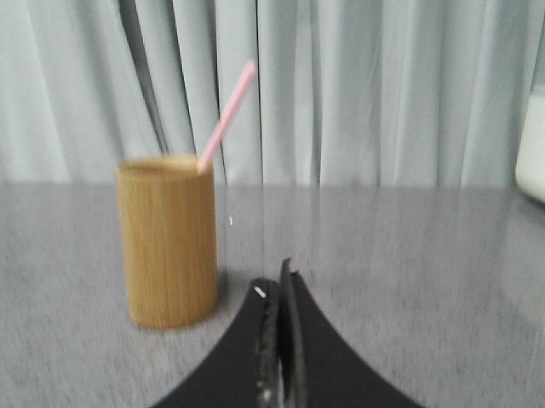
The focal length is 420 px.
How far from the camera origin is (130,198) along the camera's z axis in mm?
330

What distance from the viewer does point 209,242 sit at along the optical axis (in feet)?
1.186

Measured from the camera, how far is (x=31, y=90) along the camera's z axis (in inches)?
31.16

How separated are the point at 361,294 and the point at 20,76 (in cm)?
74.0

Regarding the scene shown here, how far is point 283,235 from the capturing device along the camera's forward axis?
0.558 metres

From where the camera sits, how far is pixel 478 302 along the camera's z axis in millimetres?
388

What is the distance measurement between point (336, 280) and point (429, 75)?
451 millimetres

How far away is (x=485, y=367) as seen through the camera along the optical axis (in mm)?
303

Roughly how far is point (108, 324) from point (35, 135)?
59.6 cm

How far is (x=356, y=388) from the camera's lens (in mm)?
65

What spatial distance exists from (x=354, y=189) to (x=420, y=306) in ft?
1.311

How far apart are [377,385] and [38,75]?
877 millimetres

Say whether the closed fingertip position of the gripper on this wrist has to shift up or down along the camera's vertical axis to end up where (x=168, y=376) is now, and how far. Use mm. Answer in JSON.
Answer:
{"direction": "down", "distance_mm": 99}

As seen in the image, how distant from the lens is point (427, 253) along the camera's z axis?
0.492m

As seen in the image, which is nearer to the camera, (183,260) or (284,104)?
(183,260)

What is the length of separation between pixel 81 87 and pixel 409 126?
0.597m

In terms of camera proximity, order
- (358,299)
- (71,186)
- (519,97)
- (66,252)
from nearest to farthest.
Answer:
(358,299) → (66,252) → (519,97) → (71,186)

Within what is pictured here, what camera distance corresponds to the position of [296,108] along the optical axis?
77.3cm

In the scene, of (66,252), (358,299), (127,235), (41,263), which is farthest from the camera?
(66,252)

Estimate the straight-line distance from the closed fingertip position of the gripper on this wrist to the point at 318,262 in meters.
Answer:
0.365

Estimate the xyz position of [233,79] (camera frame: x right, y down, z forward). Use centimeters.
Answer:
(-6.5, -20.6, 75.4)

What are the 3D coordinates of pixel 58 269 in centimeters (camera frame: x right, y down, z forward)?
(-23.6, 8.4, 47.2)

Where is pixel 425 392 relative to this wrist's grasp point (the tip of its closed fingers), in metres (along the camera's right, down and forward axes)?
(0.101, 0.100, 0.165)

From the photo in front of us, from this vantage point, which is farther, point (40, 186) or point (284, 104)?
point (40, 186)

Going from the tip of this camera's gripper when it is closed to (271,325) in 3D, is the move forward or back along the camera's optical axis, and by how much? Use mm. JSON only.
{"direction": "back", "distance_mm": 29}

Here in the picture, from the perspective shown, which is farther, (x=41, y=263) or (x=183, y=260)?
(x=41, y=263)

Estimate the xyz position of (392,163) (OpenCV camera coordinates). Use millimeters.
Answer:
(226, -56, 775)
